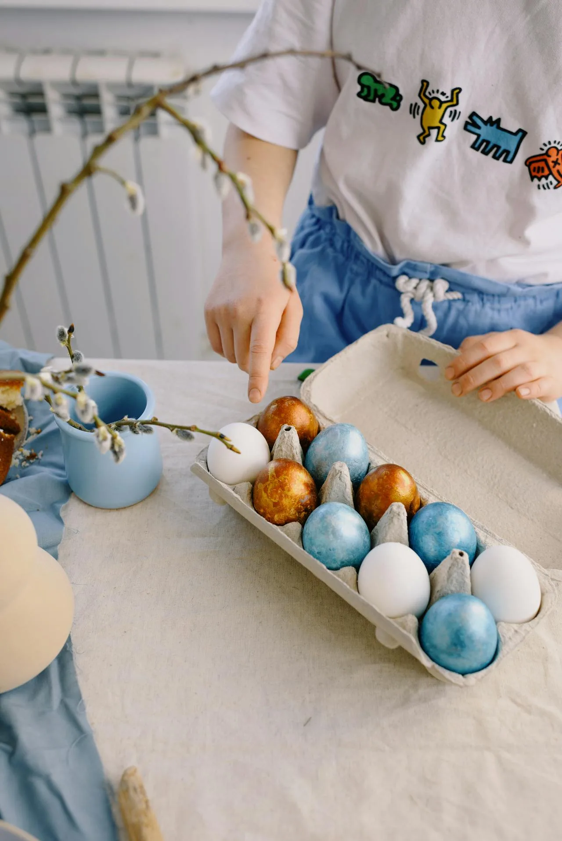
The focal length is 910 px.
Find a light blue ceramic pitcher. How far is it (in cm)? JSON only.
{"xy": [103, 467], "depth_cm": 62.0}
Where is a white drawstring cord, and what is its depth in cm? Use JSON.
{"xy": [424, 297], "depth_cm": 77.3}
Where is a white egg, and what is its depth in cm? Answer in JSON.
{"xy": [506, 584], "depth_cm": 54.0}
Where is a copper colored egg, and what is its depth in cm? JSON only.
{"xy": [284, 493], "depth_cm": 58.2}
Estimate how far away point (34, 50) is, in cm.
103.6
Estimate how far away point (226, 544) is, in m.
0.627
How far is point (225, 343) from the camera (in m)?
0.690
